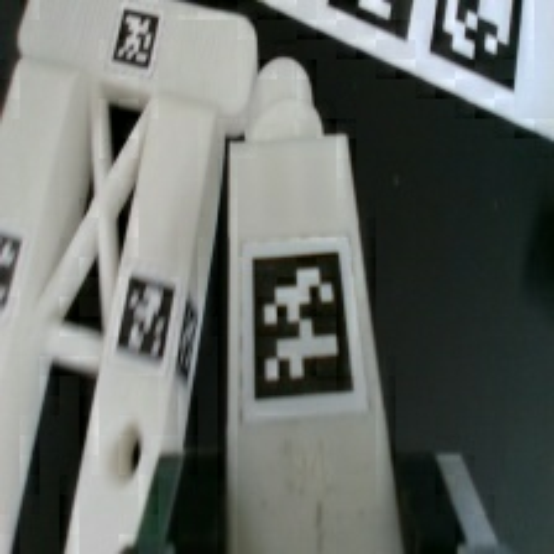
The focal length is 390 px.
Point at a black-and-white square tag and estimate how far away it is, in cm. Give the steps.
Pixel: (149, 305)
Endpoints: (125, 315), (169, 323)
Apparent span = √((169 - 125)² + (323 - 315)²) = 45 px
Physical span ≈ 1.9 cm
Distance = focal length × physical span / apparent span = 390 × 1.9 / 45 = 16.5 cm
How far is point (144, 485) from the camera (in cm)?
15.2
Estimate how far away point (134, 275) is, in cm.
16.8
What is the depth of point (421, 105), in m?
0.218
